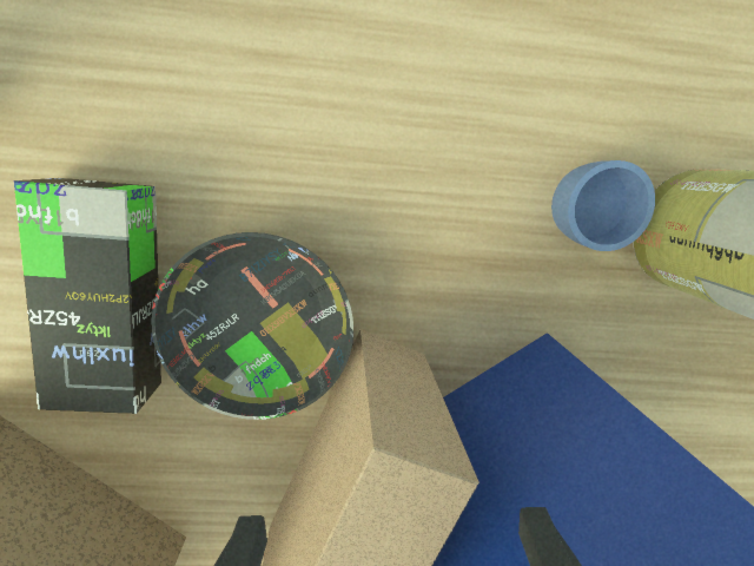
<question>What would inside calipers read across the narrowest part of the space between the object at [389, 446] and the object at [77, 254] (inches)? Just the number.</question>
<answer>4.0</answer>
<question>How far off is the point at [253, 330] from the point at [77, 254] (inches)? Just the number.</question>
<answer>4.0</answer>
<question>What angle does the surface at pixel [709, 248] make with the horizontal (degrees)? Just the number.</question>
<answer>90</answer>
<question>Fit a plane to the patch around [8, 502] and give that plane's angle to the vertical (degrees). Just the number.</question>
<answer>0</answer>
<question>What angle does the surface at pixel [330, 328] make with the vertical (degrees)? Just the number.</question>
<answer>52</answer>
